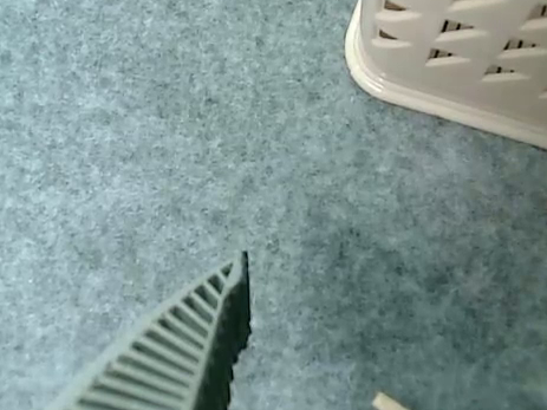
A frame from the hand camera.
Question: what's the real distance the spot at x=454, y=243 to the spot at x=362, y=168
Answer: 34mm.

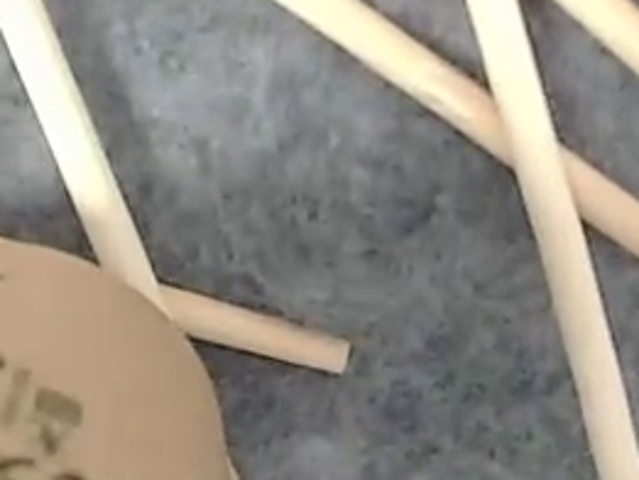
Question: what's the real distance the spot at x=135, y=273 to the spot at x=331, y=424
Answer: 32mm.

